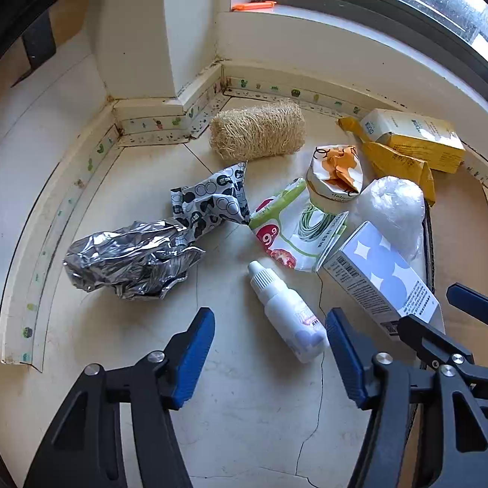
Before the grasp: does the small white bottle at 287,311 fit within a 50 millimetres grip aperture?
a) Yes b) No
a
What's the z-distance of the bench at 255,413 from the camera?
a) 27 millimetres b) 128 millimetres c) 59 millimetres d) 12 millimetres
b
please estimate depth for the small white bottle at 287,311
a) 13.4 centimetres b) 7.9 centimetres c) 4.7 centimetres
a
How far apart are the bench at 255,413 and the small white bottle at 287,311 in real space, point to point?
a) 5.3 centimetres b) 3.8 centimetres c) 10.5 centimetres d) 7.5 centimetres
d
